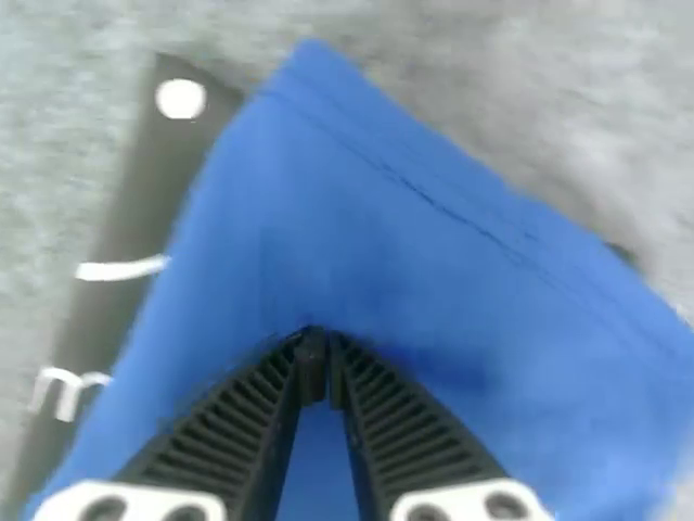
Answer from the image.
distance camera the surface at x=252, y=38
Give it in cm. 14.9cm.
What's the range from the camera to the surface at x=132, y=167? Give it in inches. 5.6in.
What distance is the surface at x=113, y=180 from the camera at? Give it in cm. 14.4cm.
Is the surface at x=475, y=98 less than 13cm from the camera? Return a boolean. False
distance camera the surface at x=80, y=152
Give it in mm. 142mm.
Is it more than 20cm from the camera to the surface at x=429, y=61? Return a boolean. False
